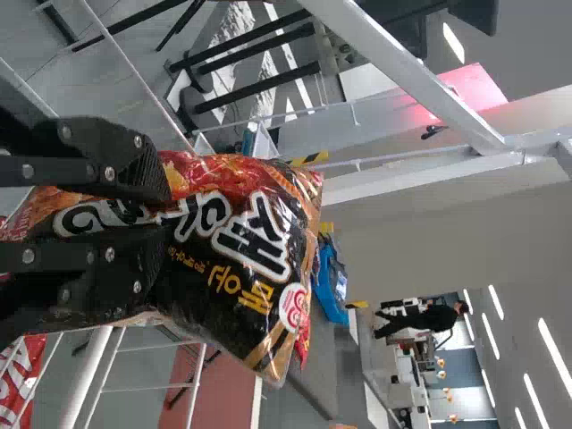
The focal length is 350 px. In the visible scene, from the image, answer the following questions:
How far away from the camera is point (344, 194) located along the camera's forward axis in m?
0.270

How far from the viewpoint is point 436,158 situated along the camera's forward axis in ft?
0.825

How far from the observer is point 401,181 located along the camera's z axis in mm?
259

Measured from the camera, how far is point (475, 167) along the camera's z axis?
9.64 inches

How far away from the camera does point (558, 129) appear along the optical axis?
0.758 feet

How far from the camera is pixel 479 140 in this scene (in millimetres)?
231
